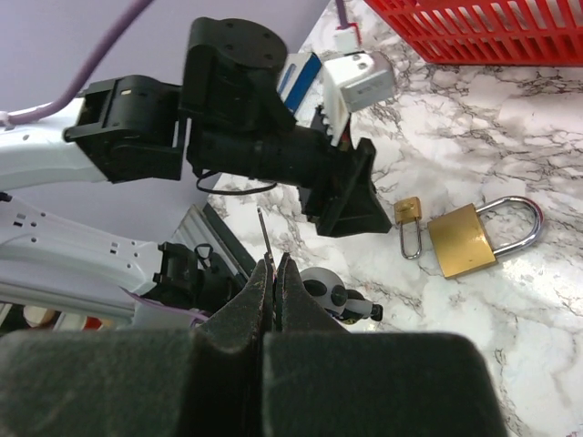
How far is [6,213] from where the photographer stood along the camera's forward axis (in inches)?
15.00

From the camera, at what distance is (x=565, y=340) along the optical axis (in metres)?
0.28

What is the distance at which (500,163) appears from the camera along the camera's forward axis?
1.213 feet

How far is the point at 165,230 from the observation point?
0.82 metres

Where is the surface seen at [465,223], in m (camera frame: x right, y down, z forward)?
(0.171, 0.003, 0.356)

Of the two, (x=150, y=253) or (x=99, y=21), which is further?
(x=99, y=21)

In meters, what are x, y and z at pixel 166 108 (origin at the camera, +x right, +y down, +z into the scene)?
(-0.100, -0.087, 0.278)

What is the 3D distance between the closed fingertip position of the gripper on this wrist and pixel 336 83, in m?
0.17

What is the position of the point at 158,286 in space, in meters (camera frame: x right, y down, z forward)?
(-0.185, 0.090, 0.487)

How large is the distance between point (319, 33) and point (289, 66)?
0.10 meters

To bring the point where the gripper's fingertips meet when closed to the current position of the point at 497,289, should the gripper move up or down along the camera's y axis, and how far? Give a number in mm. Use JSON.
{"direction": "down", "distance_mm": 45}

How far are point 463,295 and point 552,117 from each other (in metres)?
0.20

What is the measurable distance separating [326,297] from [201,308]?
1.438 ft

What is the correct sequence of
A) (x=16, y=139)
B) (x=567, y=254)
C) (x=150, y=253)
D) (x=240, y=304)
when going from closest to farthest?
(x=240, y=304) → (x=16, y=139) → (x=567, y=254) → (x=150, y=253)

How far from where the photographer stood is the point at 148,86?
0.908ft

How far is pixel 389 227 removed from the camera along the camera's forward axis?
371 mm

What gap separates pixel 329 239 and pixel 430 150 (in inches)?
6.84

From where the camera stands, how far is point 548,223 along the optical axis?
320 mm

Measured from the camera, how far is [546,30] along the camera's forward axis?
1.035 ft

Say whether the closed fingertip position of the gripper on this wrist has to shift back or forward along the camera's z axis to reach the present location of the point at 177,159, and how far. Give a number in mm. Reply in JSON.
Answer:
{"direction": "forward", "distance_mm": 130}

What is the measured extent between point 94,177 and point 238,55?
16.1cm

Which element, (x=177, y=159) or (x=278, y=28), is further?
(x=278, y=28)

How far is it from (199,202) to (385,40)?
0.51m

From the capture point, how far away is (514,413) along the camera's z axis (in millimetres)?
287

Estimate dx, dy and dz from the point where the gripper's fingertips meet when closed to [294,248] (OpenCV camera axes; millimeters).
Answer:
(7, 22, 391)

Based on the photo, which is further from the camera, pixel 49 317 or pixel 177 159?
pixel 49 317

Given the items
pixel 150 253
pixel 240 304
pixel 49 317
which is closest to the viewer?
pixel 240 304
